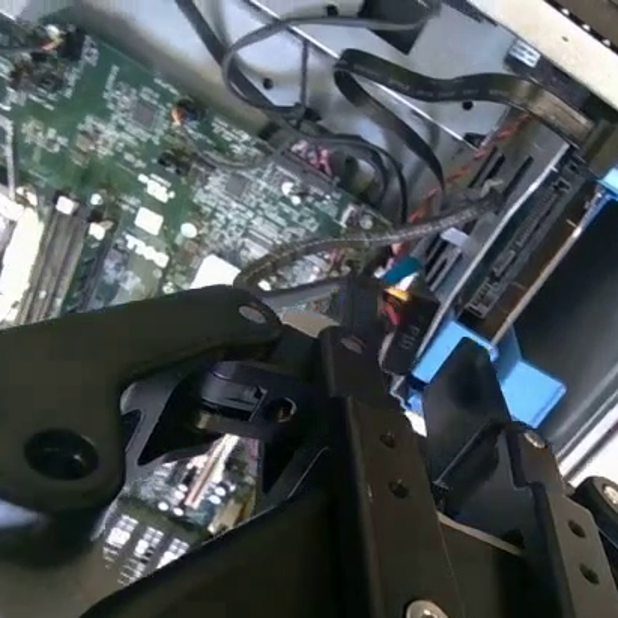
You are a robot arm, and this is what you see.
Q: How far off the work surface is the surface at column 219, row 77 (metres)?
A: 0.000 m
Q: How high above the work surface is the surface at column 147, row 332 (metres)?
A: 0.264 m
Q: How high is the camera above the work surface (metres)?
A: 0.345 m
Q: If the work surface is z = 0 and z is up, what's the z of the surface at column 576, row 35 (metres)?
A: 0.163 m
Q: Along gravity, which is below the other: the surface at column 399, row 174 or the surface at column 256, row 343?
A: the surface at column 399, row 174
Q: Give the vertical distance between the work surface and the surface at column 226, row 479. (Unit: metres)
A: 0.023 m
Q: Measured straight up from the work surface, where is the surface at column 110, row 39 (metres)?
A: 0.000 m
